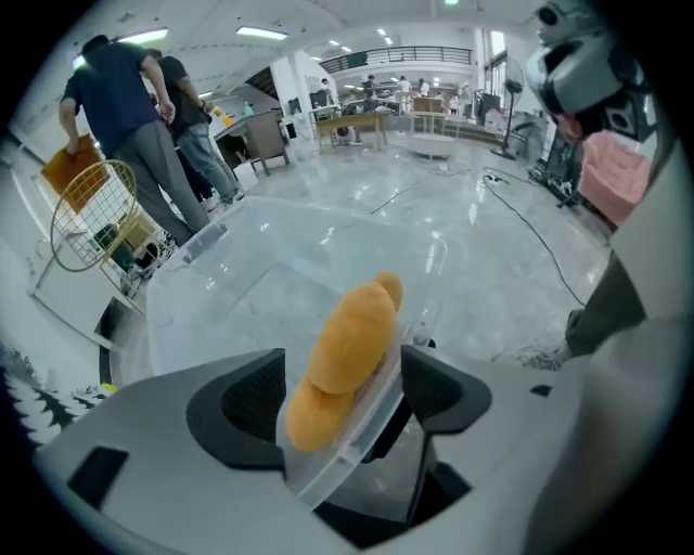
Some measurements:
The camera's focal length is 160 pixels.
1. Find the distance between the surface at (286,166) and the camera.
[A] 1.83m
[B] 7.26m
[C] 14.46m
[D] 3.65m
[A]
2. Find which of the surface at (429,199) and the surface at (330,160) lies farther from the camera.
[A] the surface at (330,160)
[B] the surface at (429,199)
[A]
3. Which sits closer to the camera, the surface at (342,153) or the surface at (385,178), in this frame?
[A] the surface at (342,153)
[B] the surface at (385,178)
[B]
